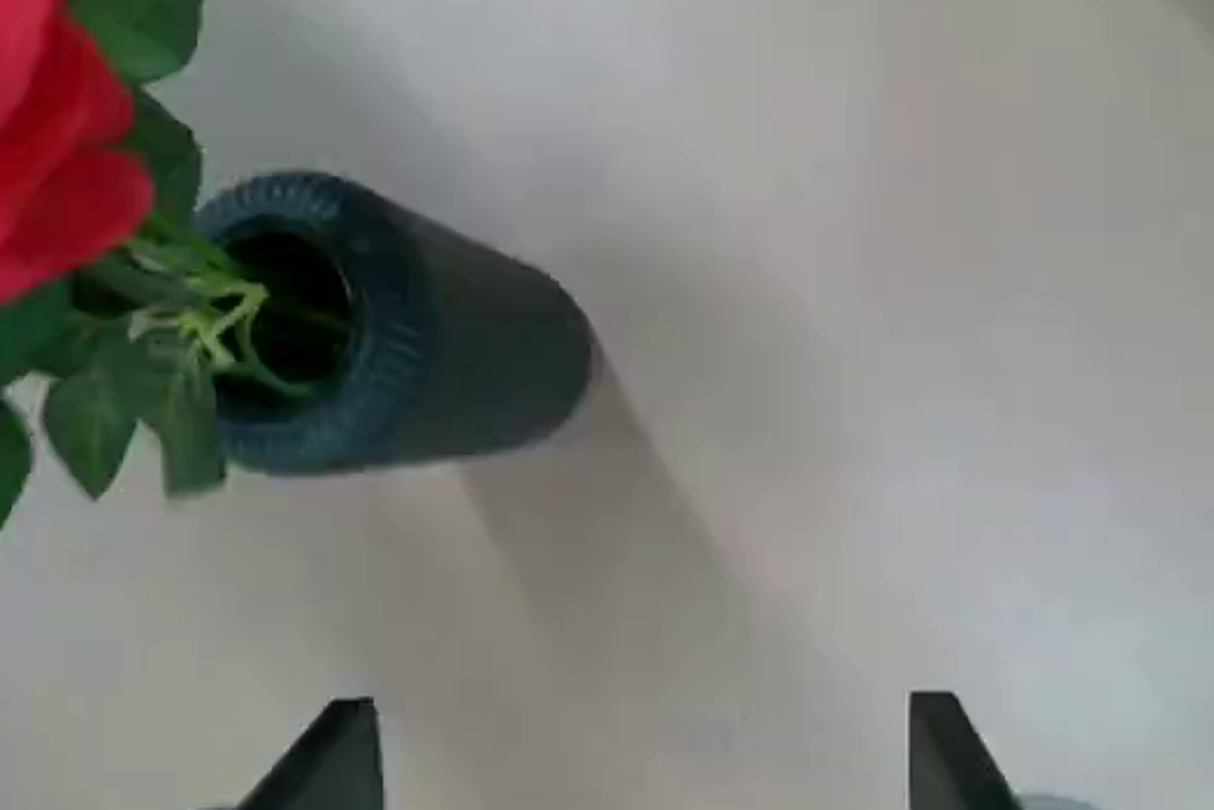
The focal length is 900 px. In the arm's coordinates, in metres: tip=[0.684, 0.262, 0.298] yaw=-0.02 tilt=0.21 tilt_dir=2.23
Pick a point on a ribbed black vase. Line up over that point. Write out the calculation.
Ribbed black vase: at (458, 356)
Going straight down, the gripper lands at: (766, 522)
Error right in the picture ~ -0.100 m
Error up in the picture ~ 0.072 m
Picture right, in the arm's axes = (cos(yaw), sin(yaw)) = (cos(-0.02), sin(-0.02)) = (1.000, -0.020)
Picture up, in the arm's axes = (-sin(yaw), cos(yaw)) = (0.020, 1.000)
Move = error right * picture right + error up * picture up = -0.100 * (1.000, -0.020) + 0.072 * (0.020, 1.000) = (-0.099, 0.074) m
Target = tip + move = (0.684, 0.262) + (-0.099, 0.074) = (0.585, 0.336) m
Length of the move = sqrt((-0.099)**2 + 0.074**2) = 0.124 m
Already lined up (within 0.02 m)? 0.124 >= 0.02, so no
